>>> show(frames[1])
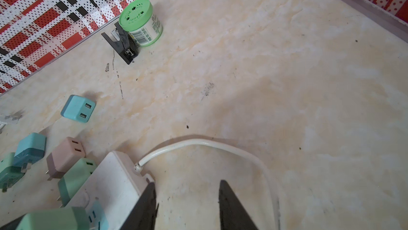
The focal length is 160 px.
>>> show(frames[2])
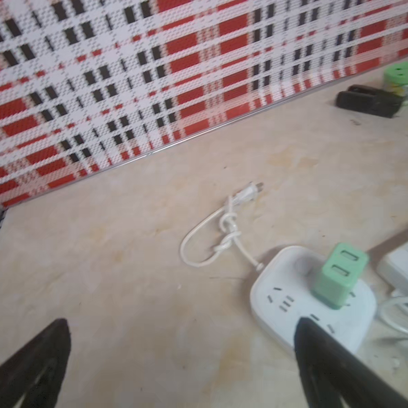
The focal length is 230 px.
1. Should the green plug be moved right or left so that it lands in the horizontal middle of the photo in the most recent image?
left
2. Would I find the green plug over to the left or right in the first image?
left
